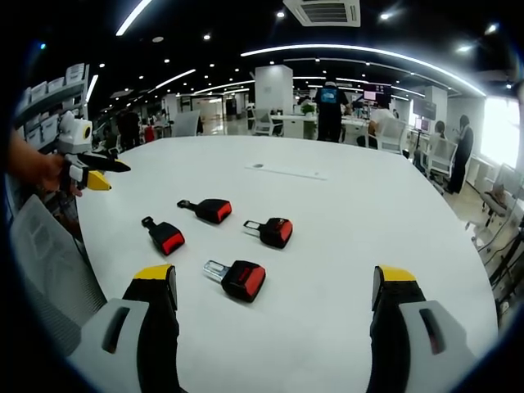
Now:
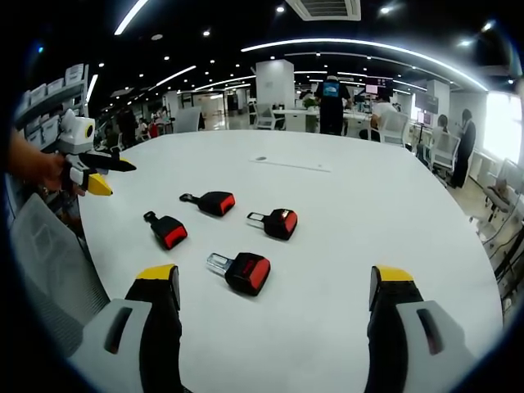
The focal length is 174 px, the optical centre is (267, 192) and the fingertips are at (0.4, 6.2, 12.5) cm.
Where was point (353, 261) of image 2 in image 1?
[348, 268]
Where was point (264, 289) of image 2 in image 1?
[260, 296]
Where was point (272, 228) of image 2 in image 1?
[267, 237]
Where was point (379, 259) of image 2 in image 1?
[377, 263]
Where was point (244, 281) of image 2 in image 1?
[239, 288]
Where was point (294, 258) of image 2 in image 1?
[289, 265]
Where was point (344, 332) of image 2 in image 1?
[341, 338]
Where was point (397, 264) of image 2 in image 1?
[398, 265]
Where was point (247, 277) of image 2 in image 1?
[243, 285]
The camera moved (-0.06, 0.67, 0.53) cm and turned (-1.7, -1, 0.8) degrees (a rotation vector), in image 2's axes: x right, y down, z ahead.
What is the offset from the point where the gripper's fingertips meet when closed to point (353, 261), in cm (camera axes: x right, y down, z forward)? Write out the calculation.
In image 1: (348, 268)
Lens distortion: too large to triangulate
Estimated depth ≈ 23.2 cm
Right of the camera ≈ 13.4 cm
Down from the camera ≈ 10.7 cm
From the fingertips = (right, down, depth) − fingertips = (13.4, 10.7, 23.2) − (0.4, 6.2, 12.5) = (13.0, 4.5, 10.7) cm
Between the fingers? no
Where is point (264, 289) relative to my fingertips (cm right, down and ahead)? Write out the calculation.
In image 1: (260, 296)
Lens distortion: too large to triangulate
Estimated depth ≈ 20.6 cm
Right of the camera ≈ -0.3 cm
Down from the camera ≈ 12.9 cm
From the fingertips = (right, down, depth) − fingertips = (-0.3, 12.9, 20.6) − (0.4, 6.2, 12.5) = (-0.7, 6.7, 8.1) cm
Between the fingers? no
